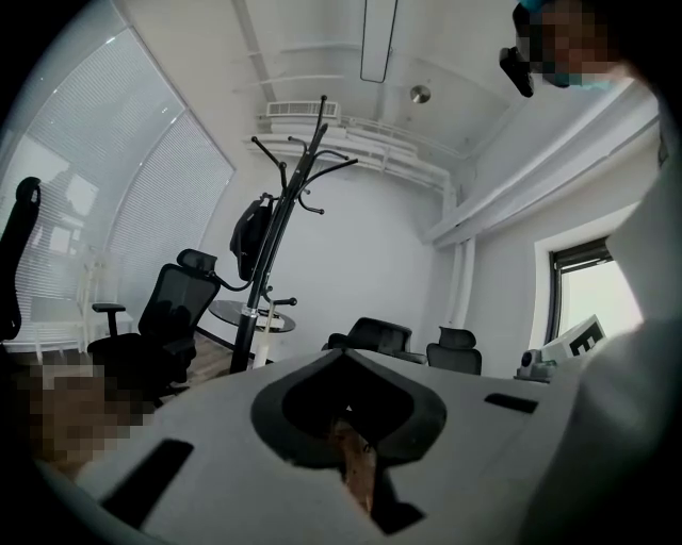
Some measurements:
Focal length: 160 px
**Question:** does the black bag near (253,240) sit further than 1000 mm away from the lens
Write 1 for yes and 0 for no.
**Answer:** 0

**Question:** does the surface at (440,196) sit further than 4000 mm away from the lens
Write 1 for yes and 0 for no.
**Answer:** 0

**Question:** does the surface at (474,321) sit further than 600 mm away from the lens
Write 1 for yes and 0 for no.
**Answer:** 1

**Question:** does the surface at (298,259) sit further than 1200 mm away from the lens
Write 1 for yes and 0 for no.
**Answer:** 1

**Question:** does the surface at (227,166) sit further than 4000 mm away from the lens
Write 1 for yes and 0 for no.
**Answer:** 0

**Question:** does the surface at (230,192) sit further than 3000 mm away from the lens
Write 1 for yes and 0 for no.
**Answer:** 0

